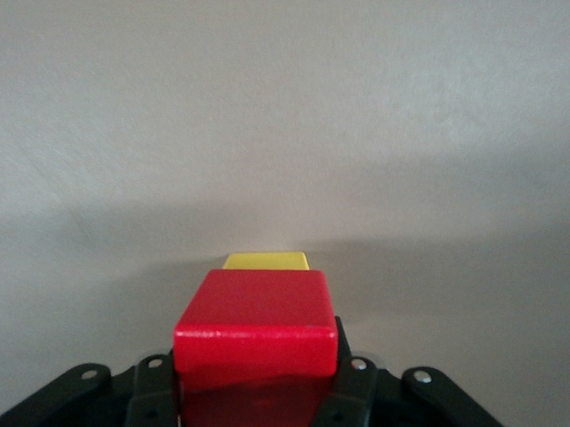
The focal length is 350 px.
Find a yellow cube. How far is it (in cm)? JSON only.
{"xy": [264, 261], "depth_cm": 21.5}
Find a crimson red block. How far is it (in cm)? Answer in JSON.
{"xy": [257, 325], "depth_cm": 10.5}
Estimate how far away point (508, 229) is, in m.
0.232
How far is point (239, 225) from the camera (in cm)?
22.9
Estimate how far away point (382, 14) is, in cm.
21.1
